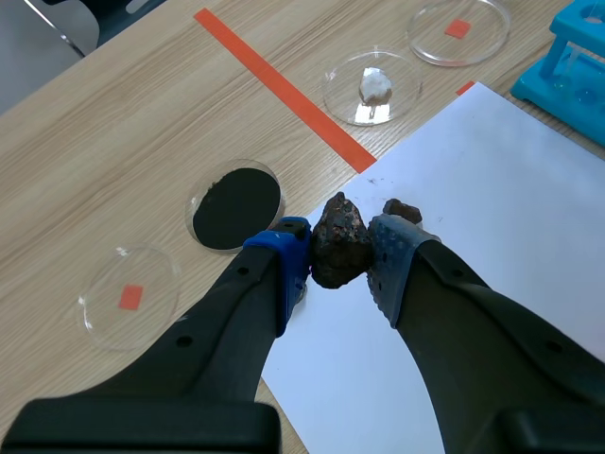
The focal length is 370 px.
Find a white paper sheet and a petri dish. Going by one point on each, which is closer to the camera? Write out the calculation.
White paper sheet: at (509, 193), depth ~ 28.0 cm
Petri dish: at (450, 32), depth ~ 35.7 cm
Depths: 28.0 < 35.7
Answer: white paper sheet
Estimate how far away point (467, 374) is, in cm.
8.5
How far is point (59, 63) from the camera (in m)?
0.91
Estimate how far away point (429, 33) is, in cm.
36.2
